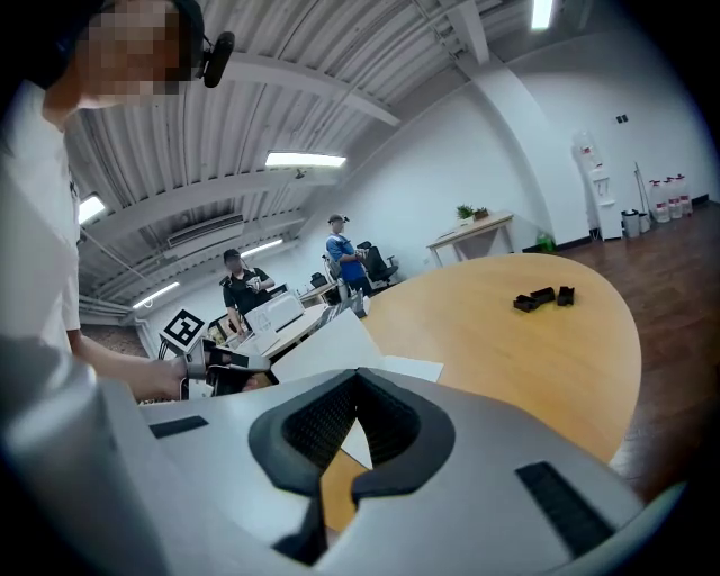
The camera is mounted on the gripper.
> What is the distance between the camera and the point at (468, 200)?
7.0 ft, roughly.
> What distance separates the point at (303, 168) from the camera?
I'd say 9.0 ft.
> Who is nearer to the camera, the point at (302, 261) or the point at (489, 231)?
The point at (489, 231) is nearer.
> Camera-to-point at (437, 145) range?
The point at (437, 145) sits about 6.5 ft away.
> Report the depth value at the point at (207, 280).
Depth: 11.8 ft.
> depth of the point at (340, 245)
Roughly 6.8 ft from the viewpoint.
